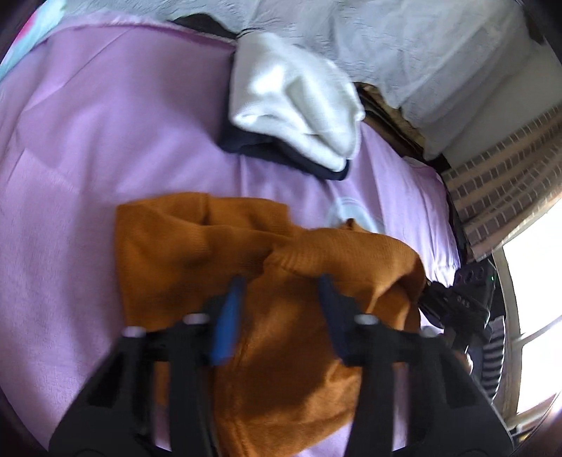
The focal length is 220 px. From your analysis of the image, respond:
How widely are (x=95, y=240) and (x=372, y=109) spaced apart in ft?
2.202

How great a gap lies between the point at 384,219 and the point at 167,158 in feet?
1.033

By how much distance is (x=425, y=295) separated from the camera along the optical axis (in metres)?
0.228

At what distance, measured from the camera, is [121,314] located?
0.296ft

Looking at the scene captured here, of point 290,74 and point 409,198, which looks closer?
point 290,74

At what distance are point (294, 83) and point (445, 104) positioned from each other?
688 mm

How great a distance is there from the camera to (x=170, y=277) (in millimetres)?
108

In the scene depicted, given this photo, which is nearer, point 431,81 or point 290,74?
point 290,74

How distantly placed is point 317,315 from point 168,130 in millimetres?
198

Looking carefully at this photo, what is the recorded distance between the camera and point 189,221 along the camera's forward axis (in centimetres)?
13.2

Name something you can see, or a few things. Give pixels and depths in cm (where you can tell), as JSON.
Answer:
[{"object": "orange knit garment", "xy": [281, 334], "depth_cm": 11.8}, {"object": "lilac bed sheet", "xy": [87, 158]}, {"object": "white garment", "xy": [299, 105], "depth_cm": 20.2}]

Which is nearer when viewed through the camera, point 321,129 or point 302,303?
point 302,303

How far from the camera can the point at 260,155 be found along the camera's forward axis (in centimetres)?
22.9

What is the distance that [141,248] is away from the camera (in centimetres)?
10.0

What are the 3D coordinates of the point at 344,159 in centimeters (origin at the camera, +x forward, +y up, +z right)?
(25.9, 8.2, 8.1)

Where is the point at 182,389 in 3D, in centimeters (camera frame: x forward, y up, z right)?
(4.4, -4.8, -2.9)

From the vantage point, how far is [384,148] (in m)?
0.461

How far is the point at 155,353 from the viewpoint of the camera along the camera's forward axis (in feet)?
0.202
